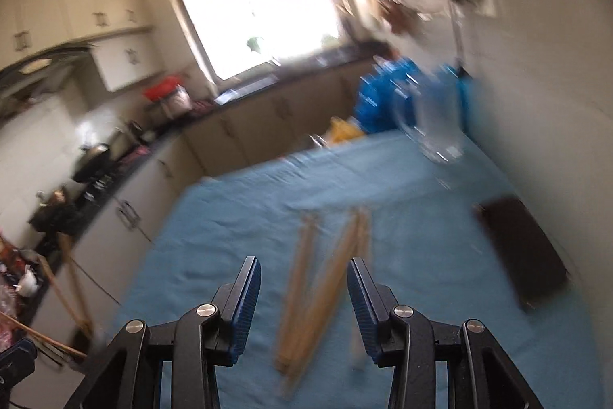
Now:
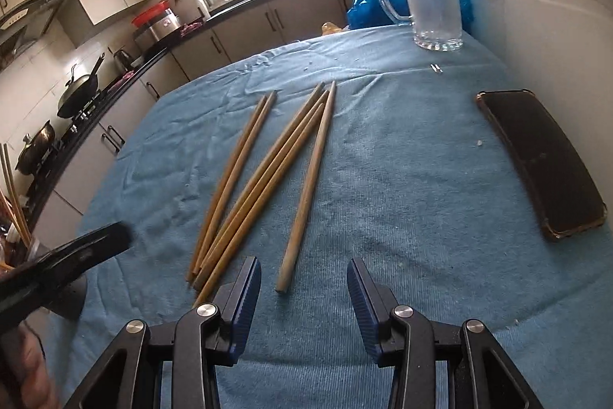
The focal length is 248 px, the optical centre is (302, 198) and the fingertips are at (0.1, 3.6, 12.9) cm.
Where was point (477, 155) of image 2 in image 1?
[478, 260]
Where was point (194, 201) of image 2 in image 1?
[267, 308]
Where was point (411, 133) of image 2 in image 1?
[429, 248]
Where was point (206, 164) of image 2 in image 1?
[269, 275]
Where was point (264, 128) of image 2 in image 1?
[315, 245]
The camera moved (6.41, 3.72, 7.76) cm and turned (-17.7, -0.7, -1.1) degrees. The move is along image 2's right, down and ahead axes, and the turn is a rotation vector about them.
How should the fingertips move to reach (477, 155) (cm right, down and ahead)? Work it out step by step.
Match in image 1: (478, 260)
Lens distortion: too large to triangulate
Depth: about 15.9 cm
Right of the camera: about 13.9 cm
Down from the camera: about -3.5 cm
Offset = (right, down, depth) - fingertips = (13.9, -3.5, 15.9) - (0.1, 3.6, 12.9) = (13.8, -7.1, 3.0) cm
Would closing now pinch that exact spot? no
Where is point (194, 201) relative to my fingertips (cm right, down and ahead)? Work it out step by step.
Match in image 1: (267, 308)
Lens distortion: small
With the camera's turn undone = (267, 308) rotated by (17.7, 0.7, 1.1) degrees = (272, 224)
Parallax in x = 272 - 194 = 78 px
Pixels from centre = 272 - 302 = -30 px
Depth = (focal length * move right - pixels from centre * move ahead) / parallax = (248 * 6.41 - (-30) * 7.76) / 78 = (1589.68 - (-232.8)) / 78 = 1822.48 / 78 = 23.4 cm
Right of the camera: about -10.9 cm
Down from the camera: about 0.3 cm
Offset = (right, down, depth) - fingertips = (-10.9, 0.3, 23.4) - (0.1, 3.6, 12.9) = (-11.0, -3.3, 10.5) cm
Would closing now pinch that exact spot? no
